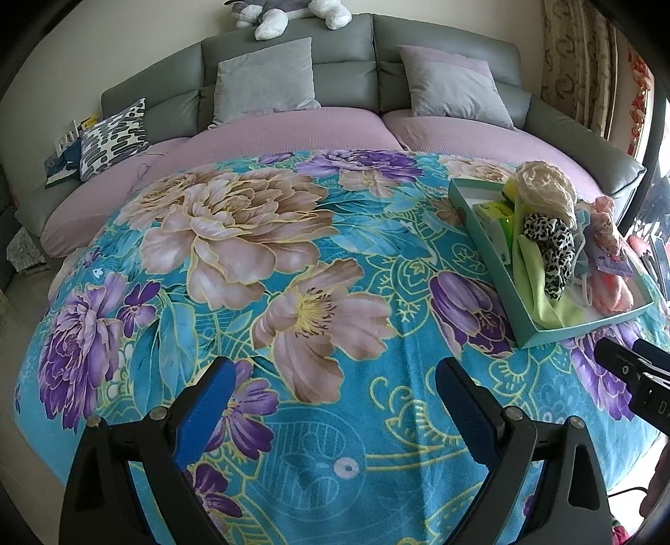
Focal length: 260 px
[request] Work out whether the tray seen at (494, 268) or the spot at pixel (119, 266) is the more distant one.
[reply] That's the spot at pixel (119, 266).
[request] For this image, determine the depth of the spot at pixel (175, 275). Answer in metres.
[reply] I'd estimate 0.245 m.
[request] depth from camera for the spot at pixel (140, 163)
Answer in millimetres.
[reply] Maybe 620 mm.
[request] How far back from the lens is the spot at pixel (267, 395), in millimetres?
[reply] That's 163 mm.
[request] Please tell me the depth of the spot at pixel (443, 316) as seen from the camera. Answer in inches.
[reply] Roughly 7.9 in from the viewpoint.
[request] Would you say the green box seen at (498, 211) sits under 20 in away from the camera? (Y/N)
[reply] Y
